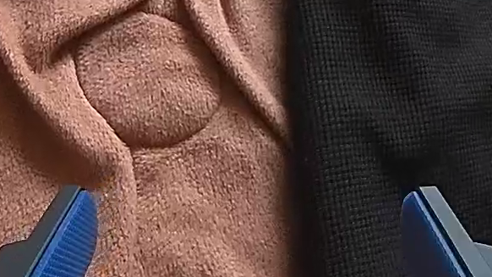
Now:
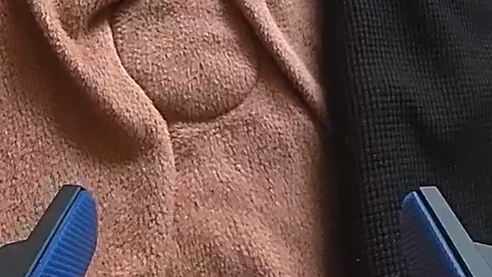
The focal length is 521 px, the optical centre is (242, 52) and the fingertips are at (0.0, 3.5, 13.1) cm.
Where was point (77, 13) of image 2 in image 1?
[40, 48]
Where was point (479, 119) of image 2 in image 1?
[447, 133]
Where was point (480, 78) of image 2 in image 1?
[447, 92]
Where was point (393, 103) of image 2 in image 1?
[354, 123]
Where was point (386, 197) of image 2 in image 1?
[348, 216]
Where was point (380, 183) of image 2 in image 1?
[341, 202]
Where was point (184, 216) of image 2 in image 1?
[147, 238]
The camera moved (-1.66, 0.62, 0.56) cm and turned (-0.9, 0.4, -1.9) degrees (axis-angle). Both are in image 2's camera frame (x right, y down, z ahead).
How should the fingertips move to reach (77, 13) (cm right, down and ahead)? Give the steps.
Match in image 1: (40, 48)
Lens distortion: too large to triangulate
Depth ≈ 15.9 cm
Right of the camera ≈ -5.2 cm
Down from the camera ≈ -1.2 cm
From the fingertips = (right, down, depth) − fingertips = (-5.2, -1.2, 15.9) − (0.0, 3.5, 13.1) = (-5.2, -4.7, 2.8) cm
Would closing now pinch that exact spot? no
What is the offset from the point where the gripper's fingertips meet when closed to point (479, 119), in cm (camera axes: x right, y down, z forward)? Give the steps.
Match in image 1: (447, 133)
Lens distortion: too large to triangulate
Depth ≈ 20.5 cm
Right of the camera ≈ 10.1 cm
Down from the camera ≈ 2.8 cm
From the fingertips = (right, down, depth) − fingertips = (10.1, 2.8, 20.5) − (0.0, 3.5, 13.1) = (10.1, -0.7, 7.4) cm
Would closing now pinch that exact spot? no
